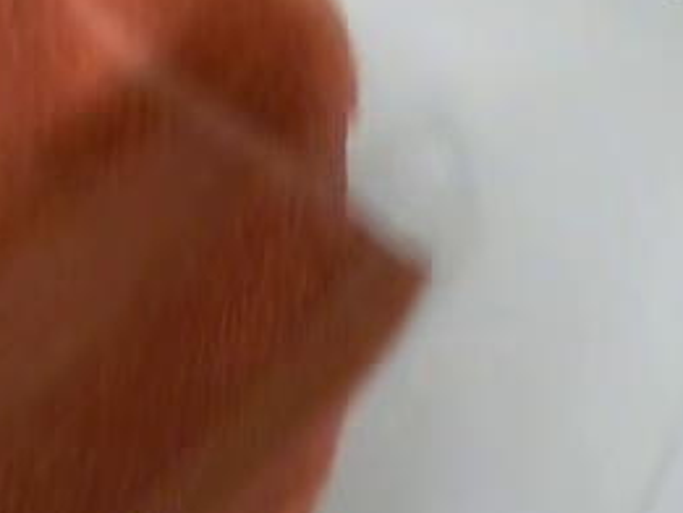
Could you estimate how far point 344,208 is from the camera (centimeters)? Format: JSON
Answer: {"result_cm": 28.1}
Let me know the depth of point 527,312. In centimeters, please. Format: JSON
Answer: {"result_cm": 30.2}
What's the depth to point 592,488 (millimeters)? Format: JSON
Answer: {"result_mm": 288}
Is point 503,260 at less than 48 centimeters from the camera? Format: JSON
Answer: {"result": true}
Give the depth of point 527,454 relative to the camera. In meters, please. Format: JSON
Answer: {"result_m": 0.280}
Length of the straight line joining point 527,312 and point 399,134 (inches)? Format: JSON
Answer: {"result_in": 2.5}
